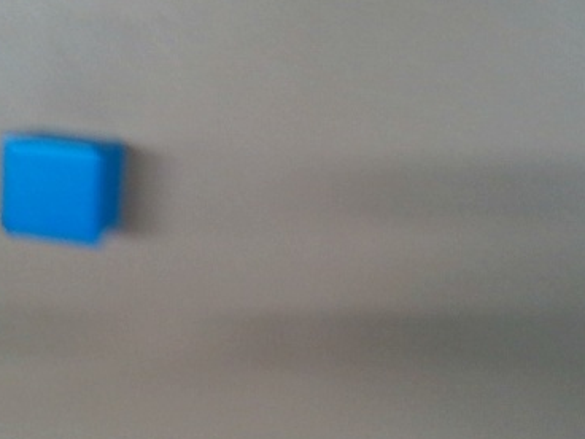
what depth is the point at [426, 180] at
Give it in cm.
35.2 cm
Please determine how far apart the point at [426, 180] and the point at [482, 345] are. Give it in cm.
10.6 cm
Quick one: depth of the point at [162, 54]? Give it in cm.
33.0 cm
